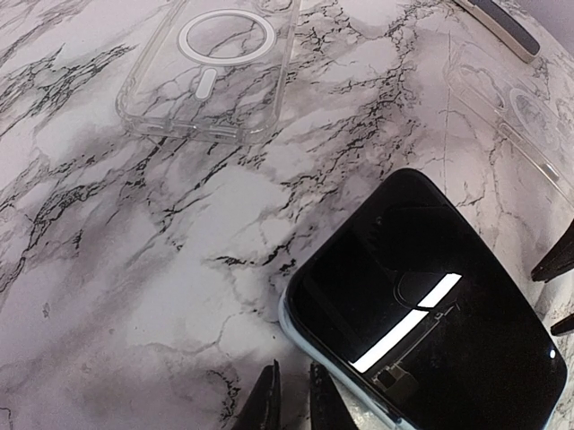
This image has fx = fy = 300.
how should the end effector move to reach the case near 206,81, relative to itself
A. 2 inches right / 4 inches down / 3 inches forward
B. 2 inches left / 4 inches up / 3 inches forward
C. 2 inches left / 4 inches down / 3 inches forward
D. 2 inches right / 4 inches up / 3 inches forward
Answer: B
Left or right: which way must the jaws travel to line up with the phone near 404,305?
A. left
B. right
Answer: B
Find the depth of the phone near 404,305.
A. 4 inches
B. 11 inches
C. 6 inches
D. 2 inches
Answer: A
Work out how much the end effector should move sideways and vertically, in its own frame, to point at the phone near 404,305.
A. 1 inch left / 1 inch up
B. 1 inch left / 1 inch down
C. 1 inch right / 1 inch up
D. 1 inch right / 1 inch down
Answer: C
